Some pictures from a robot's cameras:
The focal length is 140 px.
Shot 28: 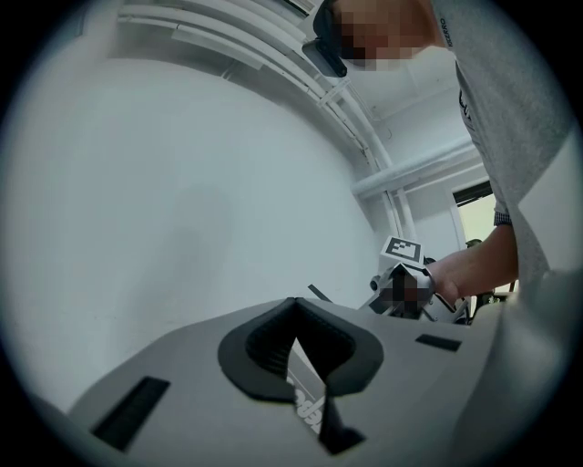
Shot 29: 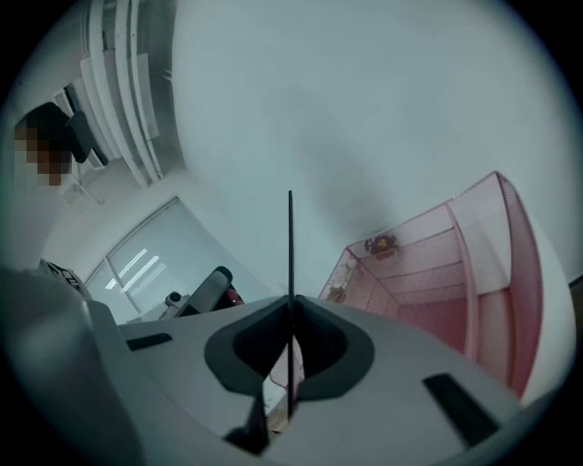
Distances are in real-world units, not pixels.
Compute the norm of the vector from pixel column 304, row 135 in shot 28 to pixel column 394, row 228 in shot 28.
1372 millimetres
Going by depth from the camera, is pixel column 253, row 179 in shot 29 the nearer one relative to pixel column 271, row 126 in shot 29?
no
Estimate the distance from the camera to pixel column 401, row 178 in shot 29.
329 millimetres
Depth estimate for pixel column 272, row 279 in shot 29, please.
1314 millimetres
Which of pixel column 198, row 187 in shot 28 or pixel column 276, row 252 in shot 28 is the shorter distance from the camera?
pixel column 198, row 187 in shot 28
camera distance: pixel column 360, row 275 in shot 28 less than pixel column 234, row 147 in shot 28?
no
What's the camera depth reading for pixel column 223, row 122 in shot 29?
535 millimetres
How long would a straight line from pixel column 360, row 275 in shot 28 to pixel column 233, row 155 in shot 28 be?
1303 millimetres
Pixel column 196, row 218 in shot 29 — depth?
1282 millimetres
